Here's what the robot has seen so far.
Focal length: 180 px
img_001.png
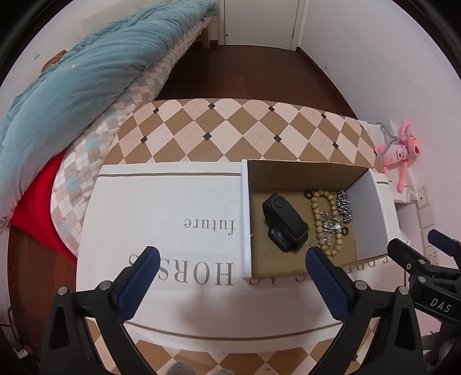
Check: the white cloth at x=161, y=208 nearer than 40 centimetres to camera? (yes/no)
yes

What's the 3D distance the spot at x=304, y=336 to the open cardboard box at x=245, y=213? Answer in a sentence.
Taking depth into account, the spot at x=304, y=336 and the open cardboard box at x=245, y=213 are 18.7 centimetres apart.

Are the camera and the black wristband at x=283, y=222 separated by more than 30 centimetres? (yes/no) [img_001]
no

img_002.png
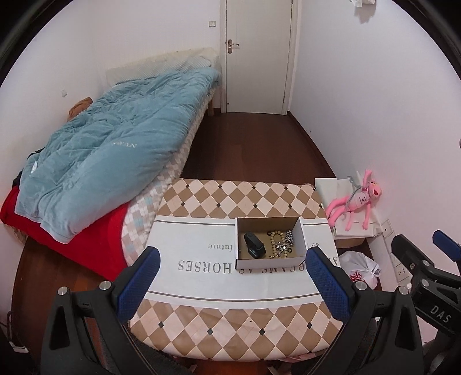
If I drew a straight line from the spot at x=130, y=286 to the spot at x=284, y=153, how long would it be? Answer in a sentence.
The straight-line distance between the spot at x=130, y=286 and the spot at x=284, y=153 is 170.0 centimetres.

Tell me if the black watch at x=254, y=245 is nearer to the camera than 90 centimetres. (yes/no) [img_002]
yes

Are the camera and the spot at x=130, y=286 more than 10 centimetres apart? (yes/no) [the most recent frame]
no

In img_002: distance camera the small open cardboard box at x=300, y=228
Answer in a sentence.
From where the picture was taken, the small open cardboard box at x=300, y=228 is about 44.9 centimetres away.

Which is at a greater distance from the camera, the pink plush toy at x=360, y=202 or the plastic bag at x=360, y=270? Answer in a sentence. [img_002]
As for the pink plush toy at x=360, y=202 and the plastic bag at x=360, y=270, the farther away is the pink plush toy.

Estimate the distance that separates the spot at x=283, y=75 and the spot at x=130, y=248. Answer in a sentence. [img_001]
The straight-line distance between the spot at x=283, y=75 and the spot at x=130, y=248 is 158.8 centimetres.

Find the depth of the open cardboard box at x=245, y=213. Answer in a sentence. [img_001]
The camera sees the open cardboard box at x=245, y=213 at a depth of 15.9 centimetres.

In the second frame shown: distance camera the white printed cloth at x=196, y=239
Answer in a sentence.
The depth of the white printed cloth at x=196, y=239 is 49.4 centimetres.

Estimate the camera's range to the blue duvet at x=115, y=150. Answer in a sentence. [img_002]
The blue duvet at x=115, y=150 is at a depth of 49.7 centimetres.

